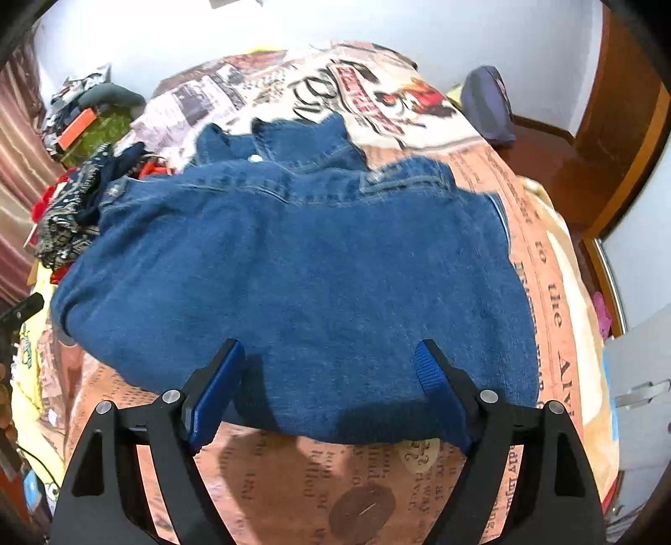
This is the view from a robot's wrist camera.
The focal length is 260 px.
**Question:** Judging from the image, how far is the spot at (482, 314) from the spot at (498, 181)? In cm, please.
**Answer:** Somewhere around 18.6 cm.

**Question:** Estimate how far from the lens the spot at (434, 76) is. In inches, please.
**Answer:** Close to 40.1 in.

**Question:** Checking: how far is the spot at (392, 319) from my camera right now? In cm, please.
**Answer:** That's 15.3 cm.

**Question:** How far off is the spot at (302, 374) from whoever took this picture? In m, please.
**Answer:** Close to 0.135 m.

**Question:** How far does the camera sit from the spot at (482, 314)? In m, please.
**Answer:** I'd say 0.141 m.

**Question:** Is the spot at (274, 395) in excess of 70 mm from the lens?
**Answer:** Yes

